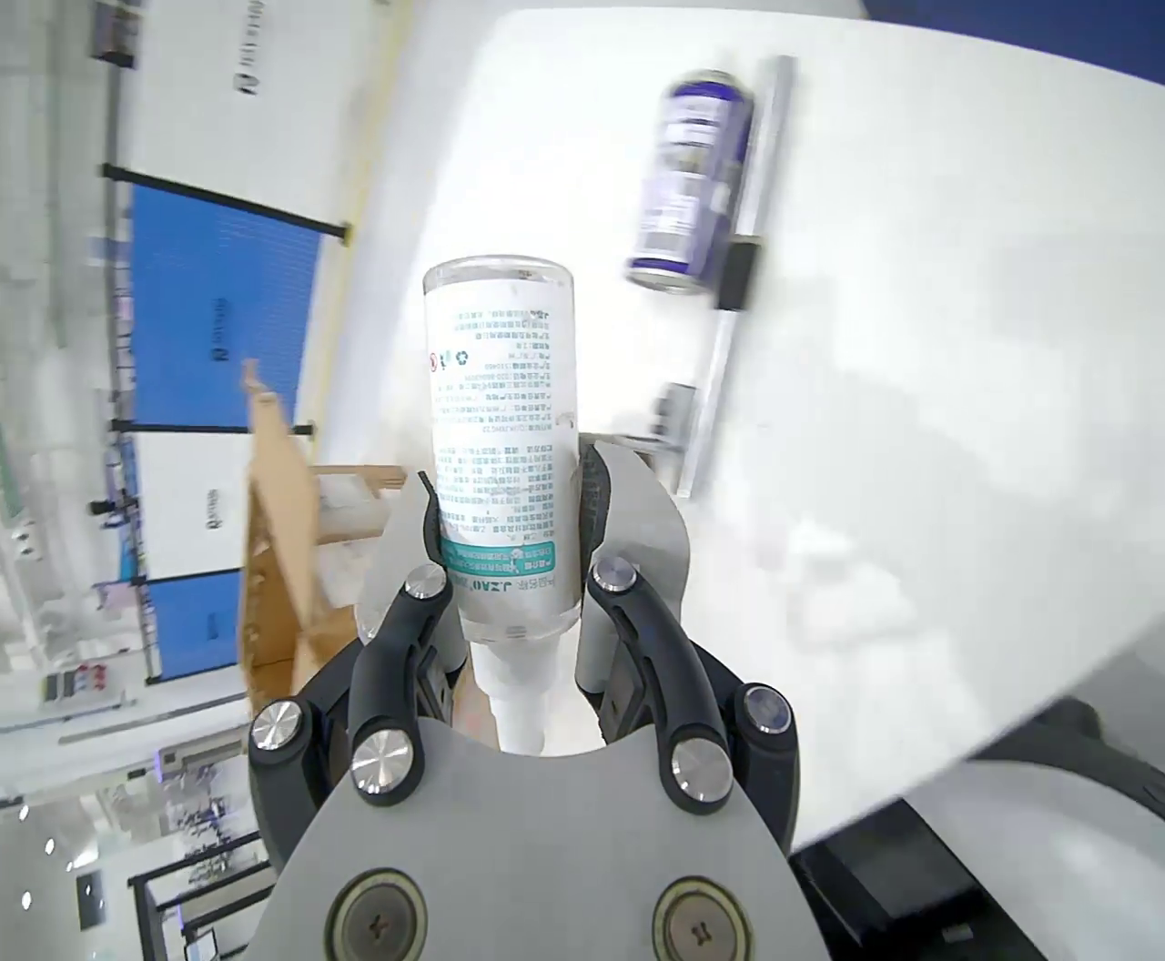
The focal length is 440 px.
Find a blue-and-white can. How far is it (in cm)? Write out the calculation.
Location: (689, 195)
Edge pixels: (650, 172), (735, 190)
Span in pixels = sqrt((735 - 650)**2 + (190 - 172)**2) = 87 px
True span ~ 4.3 cm
Distance from the camera = focal length * true span / span in pixels = 440 * 4.3 / 87 = 21.7 cm
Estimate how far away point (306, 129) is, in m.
2.22
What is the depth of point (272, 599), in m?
0.51
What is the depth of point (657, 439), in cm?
25.2
